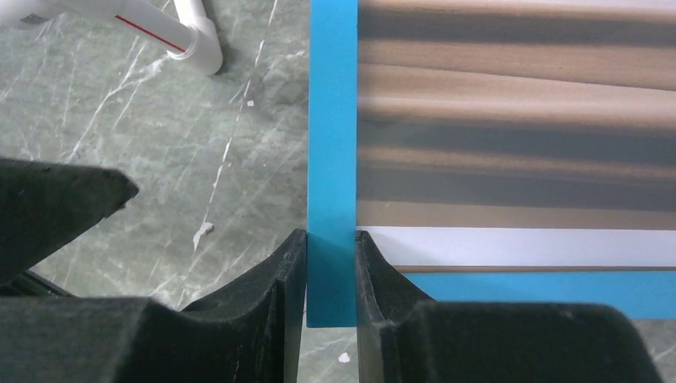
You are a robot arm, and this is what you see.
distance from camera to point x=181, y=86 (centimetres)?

Approximately 37.0 cm.

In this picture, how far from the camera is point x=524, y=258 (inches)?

6.2 in from the camera.

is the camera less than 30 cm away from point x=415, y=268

yes

